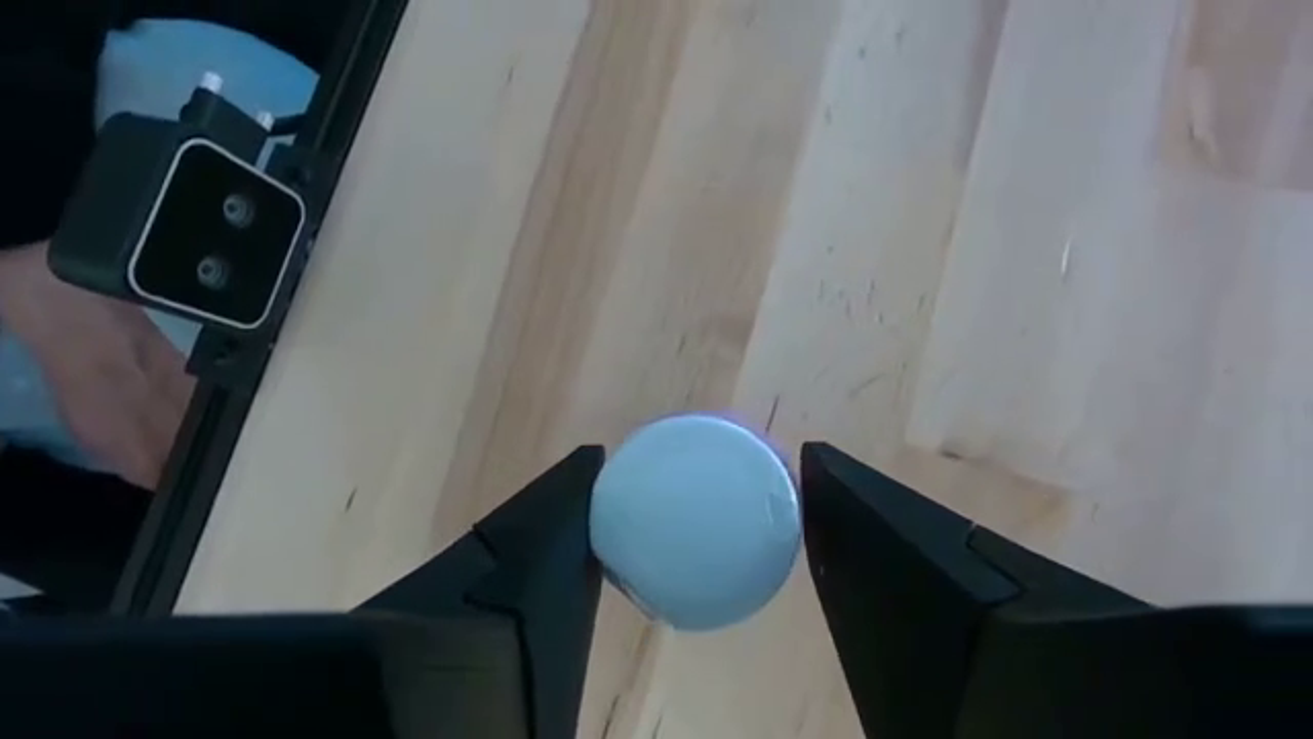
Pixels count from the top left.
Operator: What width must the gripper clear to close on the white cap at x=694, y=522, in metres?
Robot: 0.027 m
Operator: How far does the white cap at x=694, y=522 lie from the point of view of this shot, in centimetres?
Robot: Roughly 8.7 cm from the viewpoint.
